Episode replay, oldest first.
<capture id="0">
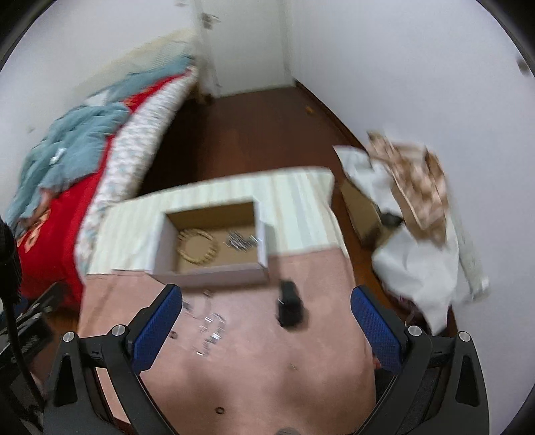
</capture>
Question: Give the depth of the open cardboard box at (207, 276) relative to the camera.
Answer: 276 millimeters

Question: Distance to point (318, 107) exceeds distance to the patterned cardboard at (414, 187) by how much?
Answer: 962 millimeters

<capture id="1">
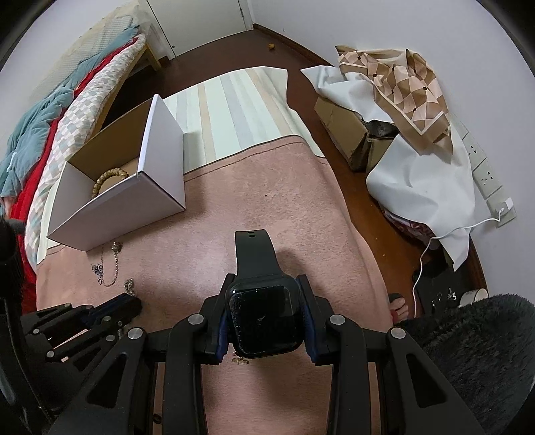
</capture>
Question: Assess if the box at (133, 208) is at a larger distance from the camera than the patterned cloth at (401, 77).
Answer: no

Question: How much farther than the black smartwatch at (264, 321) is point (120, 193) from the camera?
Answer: 50 millimeters

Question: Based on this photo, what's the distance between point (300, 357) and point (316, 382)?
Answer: 26 millimeters

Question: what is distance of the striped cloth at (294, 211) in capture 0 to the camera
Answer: 390 millimeters

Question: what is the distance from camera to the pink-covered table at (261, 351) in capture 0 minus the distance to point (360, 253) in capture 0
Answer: -520 millimeters

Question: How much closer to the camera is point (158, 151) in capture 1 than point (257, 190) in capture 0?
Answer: 279 millimeters

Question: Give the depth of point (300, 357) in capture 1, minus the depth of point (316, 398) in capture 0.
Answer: -80 millimeters

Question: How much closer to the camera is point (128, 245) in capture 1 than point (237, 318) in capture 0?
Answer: 104 millimeters

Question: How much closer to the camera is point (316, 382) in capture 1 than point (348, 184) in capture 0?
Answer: 687 millimeters

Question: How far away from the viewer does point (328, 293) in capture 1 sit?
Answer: 142 millimeters

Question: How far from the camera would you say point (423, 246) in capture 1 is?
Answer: 508 millimeters

